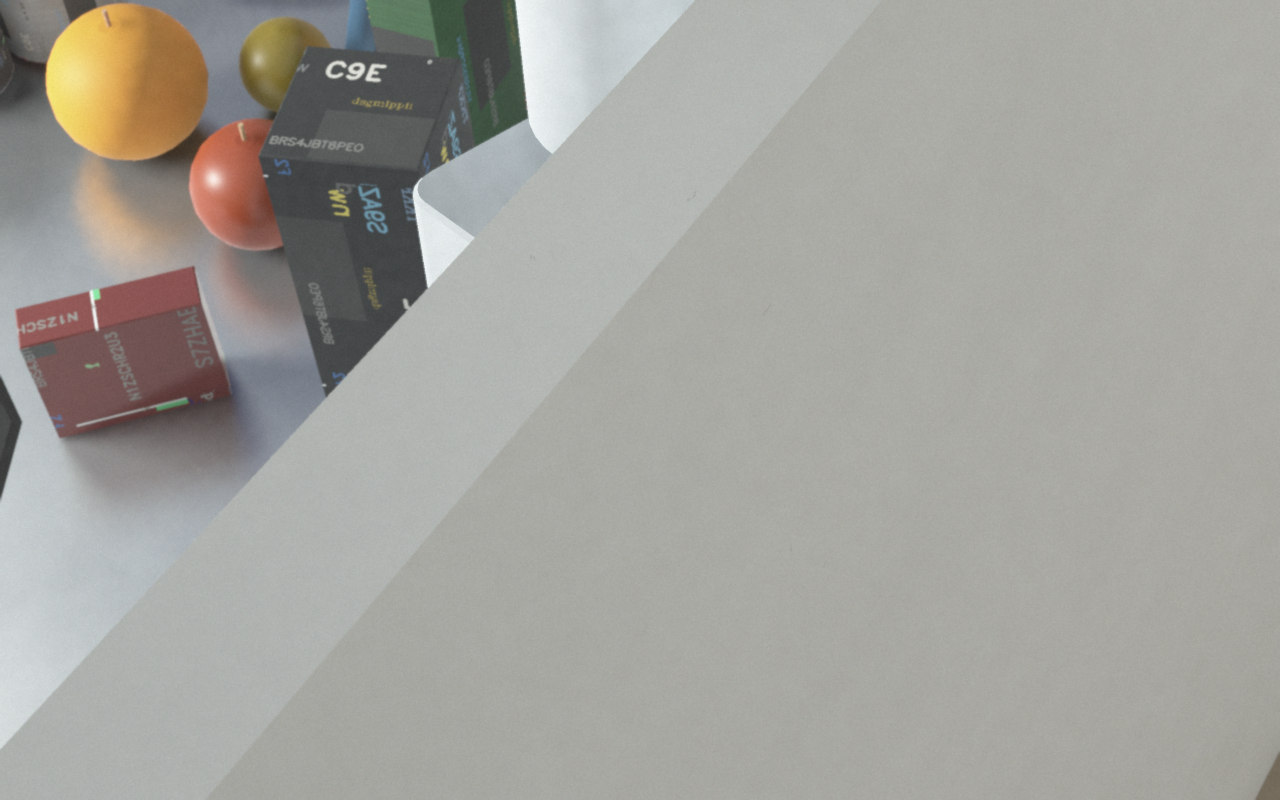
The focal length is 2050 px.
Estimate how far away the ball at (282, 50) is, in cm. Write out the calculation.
Actual size ≈ 4.8 cm
Edges: (248, 91), (306, 22)
Apparent size = √((306 - 248)² + (91 - 22)²) = 90 px
Distance from the camera = focal length · actual size / apparent size = 2050 · 4.8 / 90 = 109.3 cm
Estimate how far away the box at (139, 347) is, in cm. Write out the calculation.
Actual size ≈ 8.7 cm
Edges: (31, 375), (215, 329)
Apparent size = √((215 - 31)² + (375 - 329)²) = 190 px
Distance from the camera = focal length · actual size / apparent size = 2050 · 8.7 / 190 = 93.9 cm
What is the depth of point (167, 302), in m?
0.952
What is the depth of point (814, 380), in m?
0.284
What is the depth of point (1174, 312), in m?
0.491
